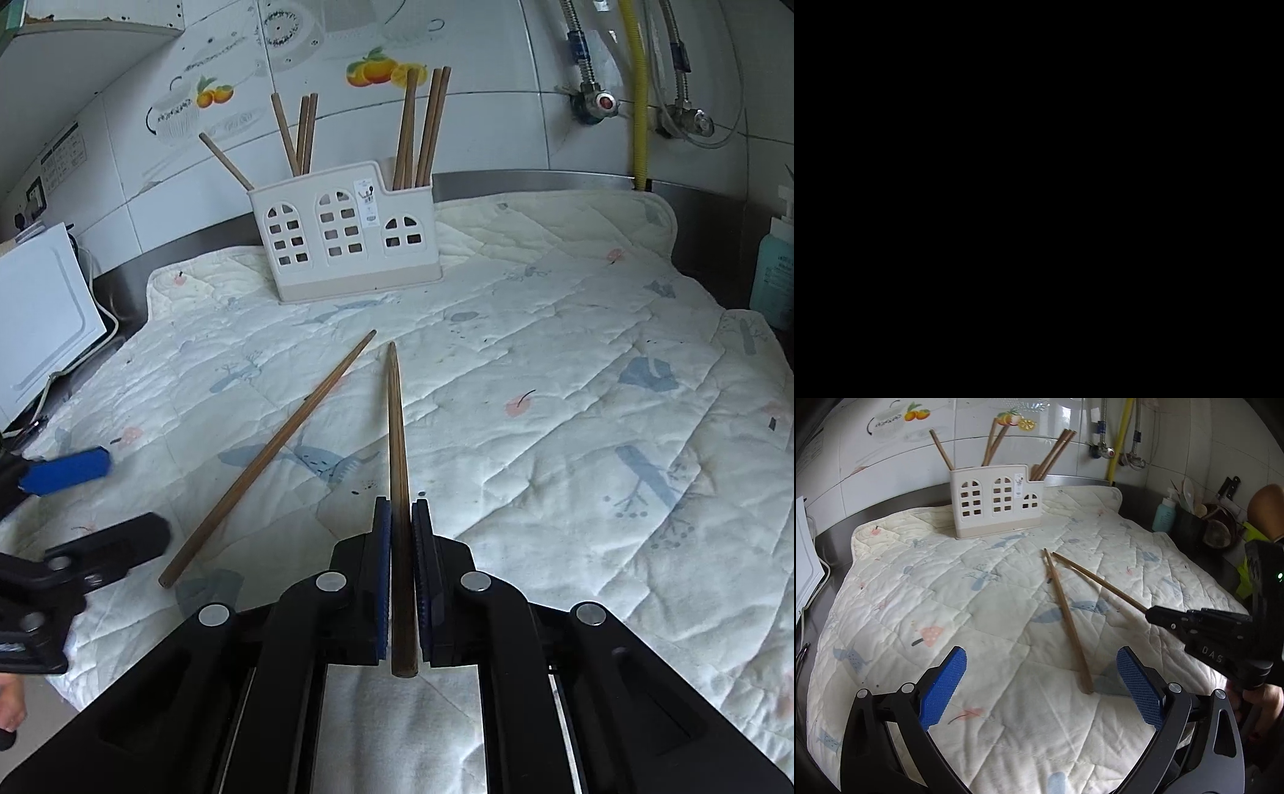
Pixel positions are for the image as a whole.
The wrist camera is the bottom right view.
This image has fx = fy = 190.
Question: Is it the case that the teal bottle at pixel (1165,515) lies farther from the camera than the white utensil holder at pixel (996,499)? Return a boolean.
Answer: true

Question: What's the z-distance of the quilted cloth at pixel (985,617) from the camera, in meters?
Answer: Depth: 0.194 m.

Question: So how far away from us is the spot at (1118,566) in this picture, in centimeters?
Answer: That's 29.0 cm.

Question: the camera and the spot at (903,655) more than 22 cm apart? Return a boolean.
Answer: false

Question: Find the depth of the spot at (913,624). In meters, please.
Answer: About 0.175 m.

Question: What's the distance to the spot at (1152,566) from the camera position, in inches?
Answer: Approximately 11.8 in.

